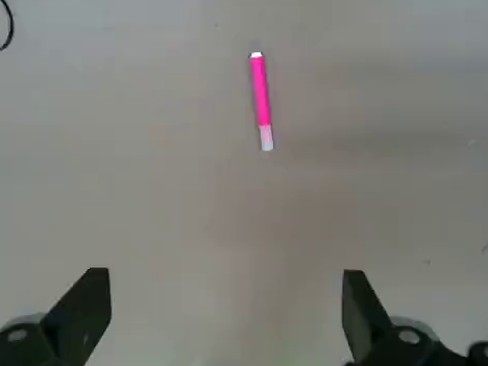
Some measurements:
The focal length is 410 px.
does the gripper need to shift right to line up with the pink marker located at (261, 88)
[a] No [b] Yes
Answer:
[b]
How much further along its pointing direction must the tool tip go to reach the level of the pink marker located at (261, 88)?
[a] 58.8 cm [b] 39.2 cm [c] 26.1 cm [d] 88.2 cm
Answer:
[b]
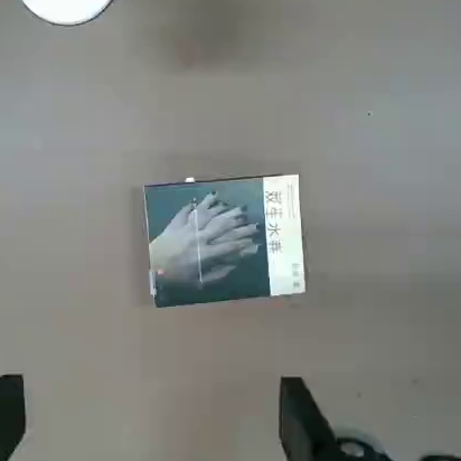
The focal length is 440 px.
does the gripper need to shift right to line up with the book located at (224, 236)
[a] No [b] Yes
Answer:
[b]
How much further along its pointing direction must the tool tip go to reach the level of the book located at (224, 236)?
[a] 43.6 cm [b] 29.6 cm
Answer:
[a]
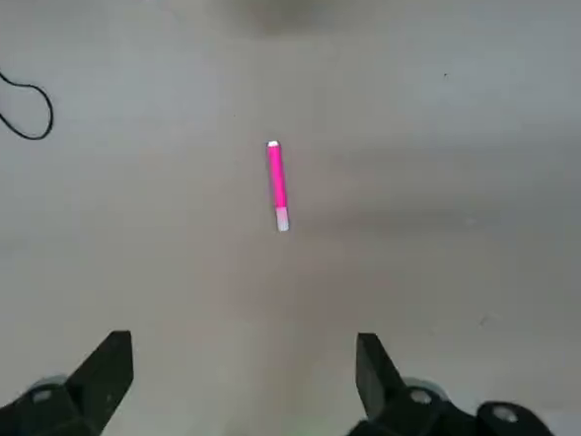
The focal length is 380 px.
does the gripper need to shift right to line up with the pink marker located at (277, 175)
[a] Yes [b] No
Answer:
[a]
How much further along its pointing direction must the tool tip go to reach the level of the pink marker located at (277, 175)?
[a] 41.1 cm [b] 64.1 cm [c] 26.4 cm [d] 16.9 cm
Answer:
[a]
